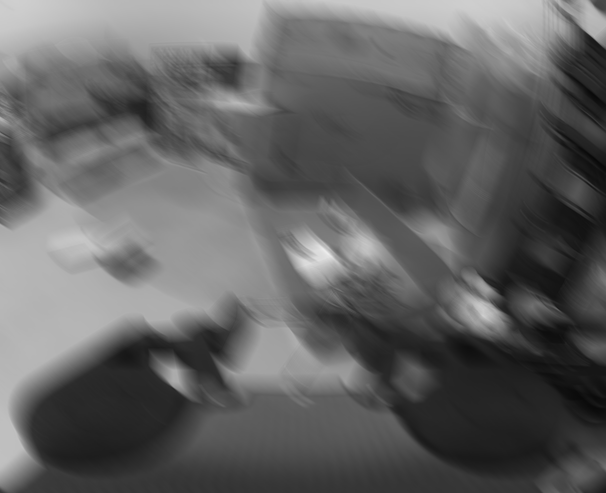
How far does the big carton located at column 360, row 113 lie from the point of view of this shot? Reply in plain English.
Close to 498 mm.
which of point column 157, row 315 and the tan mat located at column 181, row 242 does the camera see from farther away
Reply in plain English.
It would be the tan mat located at column 181, row 242.
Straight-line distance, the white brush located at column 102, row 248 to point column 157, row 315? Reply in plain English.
I'd say 112 mm.
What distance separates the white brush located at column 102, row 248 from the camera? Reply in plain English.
It's 294 mm away.
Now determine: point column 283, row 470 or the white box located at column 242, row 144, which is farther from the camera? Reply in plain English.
The white box located at column 242, row 144, by depth.
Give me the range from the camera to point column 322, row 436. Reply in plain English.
Its depth is about 46 mm.
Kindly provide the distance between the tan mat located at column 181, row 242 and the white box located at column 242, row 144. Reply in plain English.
They're about 205 mm apart.
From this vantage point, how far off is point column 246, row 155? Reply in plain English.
Roughly 499 mm from the viewpoint.
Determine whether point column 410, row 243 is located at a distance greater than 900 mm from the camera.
no
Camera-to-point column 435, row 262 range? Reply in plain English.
That's 370 mm.
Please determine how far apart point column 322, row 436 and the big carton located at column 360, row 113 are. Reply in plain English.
They're about 547 mm apart.
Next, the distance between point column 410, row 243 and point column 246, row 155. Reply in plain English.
About 324 mm.
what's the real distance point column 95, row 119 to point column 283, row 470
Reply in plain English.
Estimated: 713 mm.
